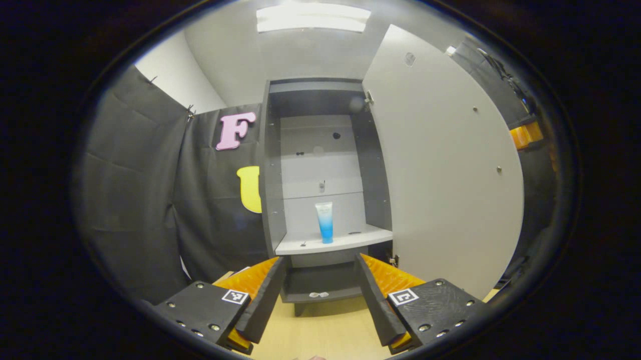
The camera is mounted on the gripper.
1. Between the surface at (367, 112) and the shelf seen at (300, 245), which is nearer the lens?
The shelf seen at (300, 245), I think.
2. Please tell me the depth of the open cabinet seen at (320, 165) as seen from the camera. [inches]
About 29.7 inches from the camera.
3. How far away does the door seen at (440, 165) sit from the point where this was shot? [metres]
Looks like 0.242 metres.
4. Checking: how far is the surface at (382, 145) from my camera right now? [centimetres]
Roughly 46.8 centimetres from the viewpoint.
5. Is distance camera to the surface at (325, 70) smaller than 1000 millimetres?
no
